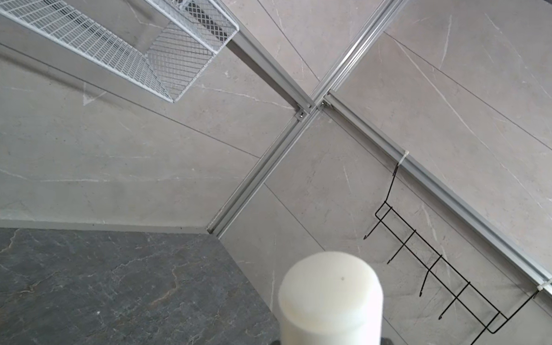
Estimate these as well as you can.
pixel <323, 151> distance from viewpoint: 82.4 cm.
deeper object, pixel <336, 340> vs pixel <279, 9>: Pixel <279, 9>.
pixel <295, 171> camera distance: 85.7 cm.
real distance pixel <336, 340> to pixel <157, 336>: 53.0 cm.
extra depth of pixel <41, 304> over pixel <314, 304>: 38.6 cm.
